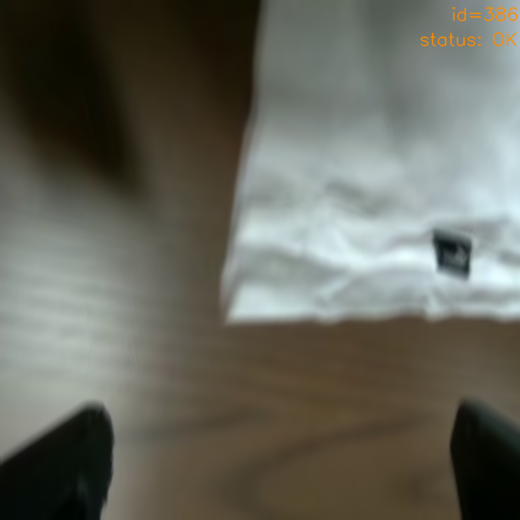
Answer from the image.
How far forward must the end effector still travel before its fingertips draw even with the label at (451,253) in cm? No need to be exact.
About 8 cm.
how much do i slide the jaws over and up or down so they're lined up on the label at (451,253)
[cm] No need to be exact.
Right: 6 cm; up: 0 cm.
